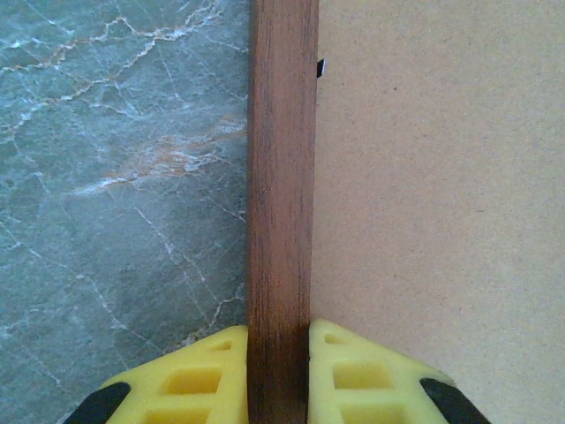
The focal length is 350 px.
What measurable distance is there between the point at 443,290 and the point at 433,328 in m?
0.013

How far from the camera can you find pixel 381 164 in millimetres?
104

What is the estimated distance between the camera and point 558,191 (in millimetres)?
117

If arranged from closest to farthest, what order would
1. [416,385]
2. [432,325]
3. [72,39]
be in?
1. [416,385]
2. [72,39]
3. [432,325]

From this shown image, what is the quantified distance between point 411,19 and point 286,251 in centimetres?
7.8

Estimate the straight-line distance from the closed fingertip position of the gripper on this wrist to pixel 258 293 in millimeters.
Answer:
18

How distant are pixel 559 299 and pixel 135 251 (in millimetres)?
142

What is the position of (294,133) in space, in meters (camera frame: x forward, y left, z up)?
(0.086, -0.004, 0.020)

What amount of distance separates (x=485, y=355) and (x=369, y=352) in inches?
2.85

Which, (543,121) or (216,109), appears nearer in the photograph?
(216,109)

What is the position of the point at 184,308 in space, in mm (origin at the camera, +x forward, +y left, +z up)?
(96, 26, -26)

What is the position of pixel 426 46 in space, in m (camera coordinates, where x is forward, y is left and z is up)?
(0.103, -0.045, 0.050)

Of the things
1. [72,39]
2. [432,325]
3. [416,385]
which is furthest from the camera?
[432,325]

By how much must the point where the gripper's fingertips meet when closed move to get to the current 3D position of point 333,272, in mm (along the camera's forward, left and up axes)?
(10, -15, 17)

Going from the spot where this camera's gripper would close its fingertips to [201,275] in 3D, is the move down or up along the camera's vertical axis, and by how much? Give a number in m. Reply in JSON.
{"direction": "up", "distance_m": 0.017}

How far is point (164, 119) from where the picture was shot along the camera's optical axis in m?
0.091

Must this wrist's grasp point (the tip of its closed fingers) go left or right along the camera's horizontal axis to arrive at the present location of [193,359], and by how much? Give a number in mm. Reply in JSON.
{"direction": "left", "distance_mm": 19}

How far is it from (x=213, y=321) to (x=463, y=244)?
8.3cm

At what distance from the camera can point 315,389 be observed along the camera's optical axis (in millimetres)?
61

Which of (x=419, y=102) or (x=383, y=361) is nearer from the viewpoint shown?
(x=383, y=361)

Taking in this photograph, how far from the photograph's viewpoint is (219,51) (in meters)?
0.092

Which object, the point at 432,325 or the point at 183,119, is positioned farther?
the point at 432,325

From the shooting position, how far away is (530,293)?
4.71 inches

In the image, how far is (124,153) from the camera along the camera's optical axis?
9.0 centimetres

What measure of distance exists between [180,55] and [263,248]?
5.5 cm

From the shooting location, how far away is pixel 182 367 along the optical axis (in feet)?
0.232

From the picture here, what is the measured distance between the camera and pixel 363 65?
100 millimetres
